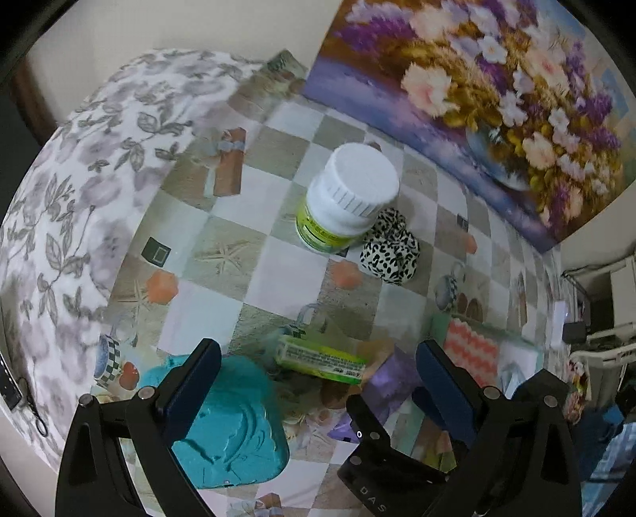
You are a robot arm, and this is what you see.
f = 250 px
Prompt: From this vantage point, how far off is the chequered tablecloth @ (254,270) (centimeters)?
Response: It's about 21.5 cm away.

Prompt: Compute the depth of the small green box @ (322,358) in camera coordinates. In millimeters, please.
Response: Its depth is about 167 mm.

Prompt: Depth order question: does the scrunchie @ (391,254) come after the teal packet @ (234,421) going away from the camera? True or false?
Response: true

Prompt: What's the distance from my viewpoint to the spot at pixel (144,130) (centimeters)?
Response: It's 21.0 cm away.

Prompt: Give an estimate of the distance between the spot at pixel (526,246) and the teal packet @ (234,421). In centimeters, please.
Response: I get 55.4 cm.

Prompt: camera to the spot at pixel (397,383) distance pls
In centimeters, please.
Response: 18.8 cm, roughly.

